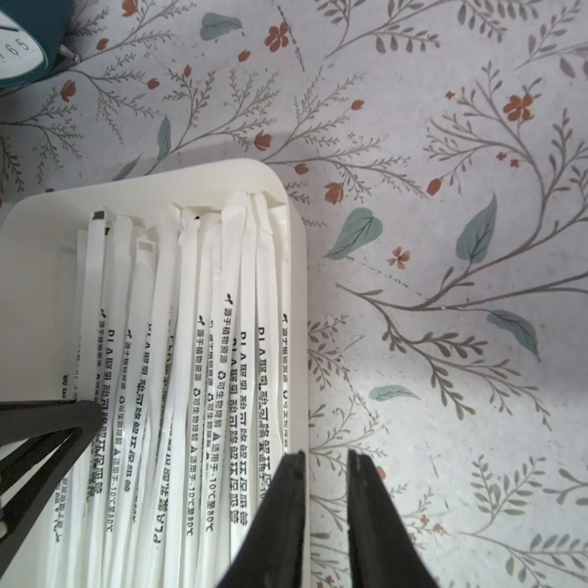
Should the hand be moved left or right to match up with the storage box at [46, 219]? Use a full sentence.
Compared with the jaws, the storage box is off to the left.
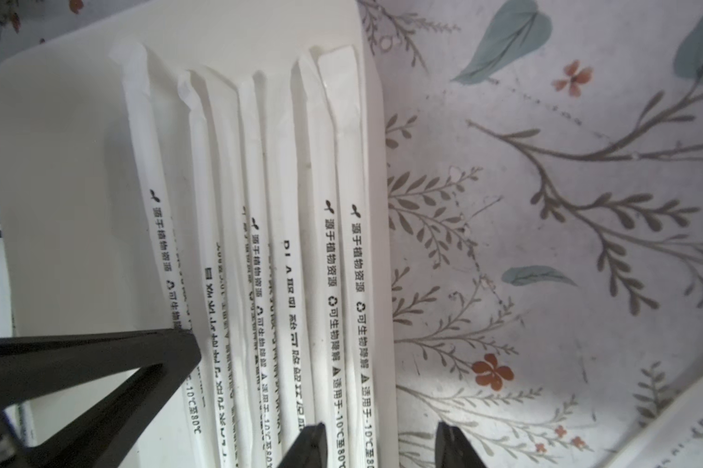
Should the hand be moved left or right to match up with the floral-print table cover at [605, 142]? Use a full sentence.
Compared with the jaws, the floral-print table cover is off to the right.
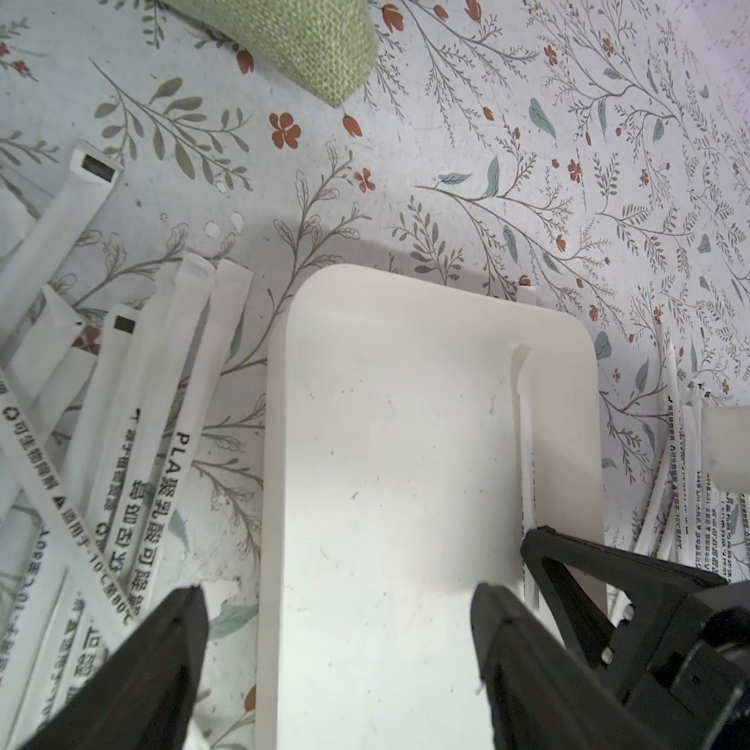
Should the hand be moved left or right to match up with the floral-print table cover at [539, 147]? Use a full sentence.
Compared with the jaws, the floral-print table cover is off to the right.
